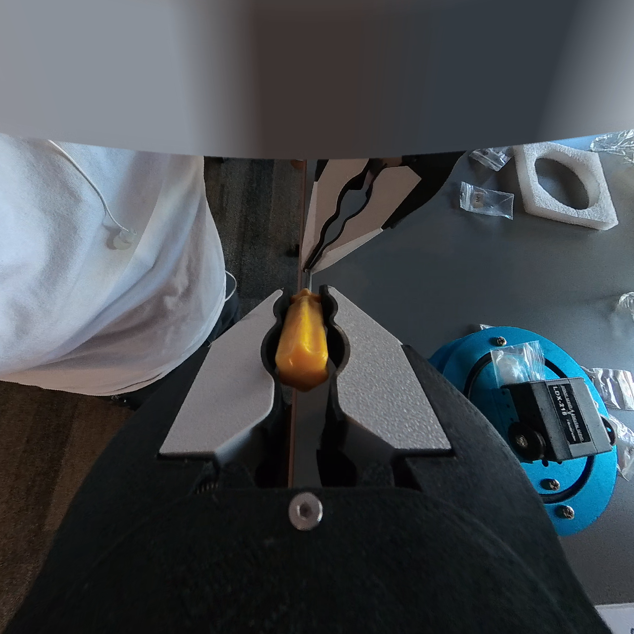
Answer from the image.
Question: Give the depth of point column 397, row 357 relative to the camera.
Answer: It's roughly 91 mm from the lens.

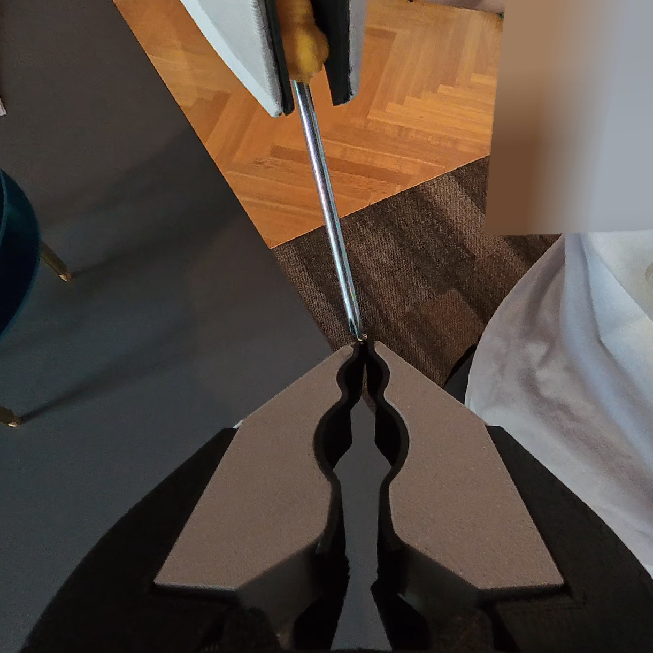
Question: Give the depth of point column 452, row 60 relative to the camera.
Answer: It's roughly 2266 mm from the lens.

